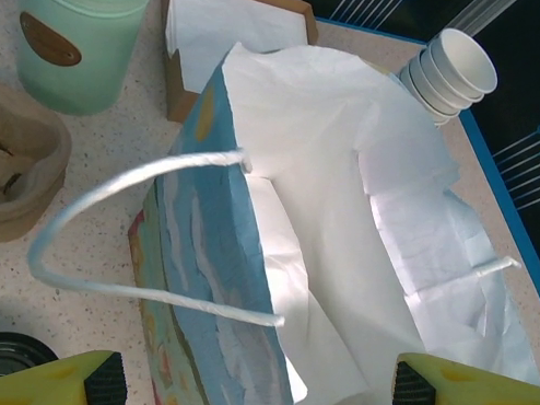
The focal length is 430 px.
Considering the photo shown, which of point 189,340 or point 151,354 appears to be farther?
point 151,354

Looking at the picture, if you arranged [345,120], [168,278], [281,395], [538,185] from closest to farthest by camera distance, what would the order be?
[281,395]
[168,278]
[345,120]
[538,185]

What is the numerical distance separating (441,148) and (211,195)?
14.9 cm

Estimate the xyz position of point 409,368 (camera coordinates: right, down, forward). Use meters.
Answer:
(0.028, 0.033, 0.084)

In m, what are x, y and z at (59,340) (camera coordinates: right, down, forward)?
(-0.177, 0.116, 0.344)

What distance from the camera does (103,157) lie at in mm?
434

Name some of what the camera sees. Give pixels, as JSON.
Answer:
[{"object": "loose string handle", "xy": [117, 184]}]

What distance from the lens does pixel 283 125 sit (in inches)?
11.86

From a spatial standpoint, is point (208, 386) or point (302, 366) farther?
point (302, 366)

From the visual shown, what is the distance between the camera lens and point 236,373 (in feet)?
0.621

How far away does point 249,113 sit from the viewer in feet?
0.910

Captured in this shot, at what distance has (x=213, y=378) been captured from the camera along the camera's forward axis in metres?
0.219

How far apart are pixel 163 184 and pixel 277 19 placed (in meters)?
0.412

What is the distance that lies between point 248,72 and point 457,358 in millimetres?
196

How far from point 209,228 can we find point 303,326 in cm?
14.4

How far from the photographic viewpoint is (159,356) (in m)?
0.333

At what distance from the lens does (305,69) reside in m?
0.244

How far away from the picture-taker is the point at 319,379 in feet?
0.973
